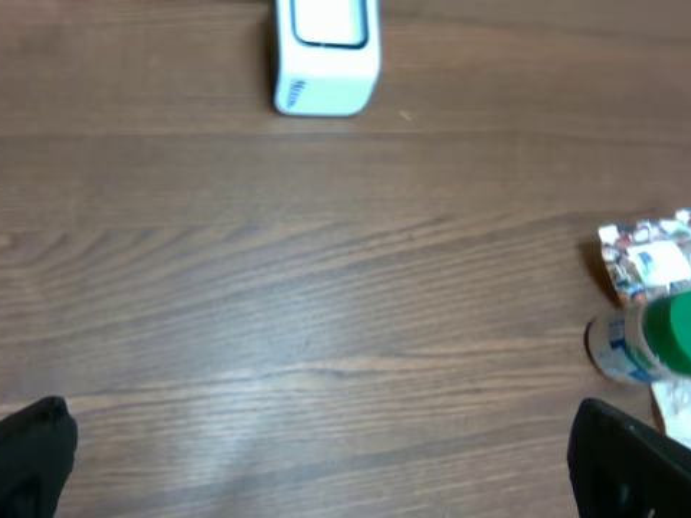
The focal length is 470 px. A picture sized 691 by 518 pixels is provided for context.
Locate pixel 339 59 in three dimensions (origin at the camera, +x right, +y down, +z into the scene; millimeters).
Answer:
(-6, -172, 403)

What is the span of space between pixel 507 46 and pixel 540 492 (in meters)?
0.485

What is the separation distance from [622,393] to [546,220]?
0.575ft

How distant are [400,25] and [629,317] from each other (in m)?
0.380

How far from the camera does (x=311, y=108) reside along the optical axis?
0.438m

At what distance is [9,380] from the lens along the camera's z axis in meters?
0.292

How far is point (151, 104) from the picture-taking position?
39.9 cm

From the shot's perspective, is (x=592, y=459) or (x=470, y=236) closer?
(x=592, y=459)

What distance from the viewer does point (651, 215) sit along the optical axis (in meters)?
0.545

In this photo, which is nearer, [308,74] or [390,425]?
[390,425]

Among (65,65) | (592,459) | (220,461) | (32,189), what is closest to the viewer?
(592,459)

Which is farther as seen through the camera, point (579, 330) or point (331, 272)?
point (579, 330)

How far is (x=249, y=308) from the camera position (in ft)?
1.190

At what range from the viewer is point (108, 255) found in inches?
13.47

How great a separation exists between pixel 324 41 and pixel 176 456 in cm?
34.8

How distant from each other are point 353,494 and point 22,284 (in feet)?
0.928

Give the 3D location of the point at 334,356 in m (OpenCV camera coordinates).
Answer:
(-0.009, 0.077, 0.371)

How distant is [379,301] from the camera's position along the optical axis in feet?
1.313

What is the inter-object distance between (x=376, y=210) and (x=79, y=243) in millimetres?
250

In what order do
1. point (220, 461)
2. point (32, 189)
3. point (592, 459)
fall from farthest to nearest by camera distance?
point (32, 189) > point (220, 461) > point (592, 459)

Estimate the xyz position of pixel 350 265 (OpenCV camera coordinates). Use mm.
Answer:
(3, 6, 404)

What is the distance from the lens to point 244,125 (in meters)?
0.421

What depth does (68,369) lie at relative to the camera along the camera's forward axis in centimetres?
30.6
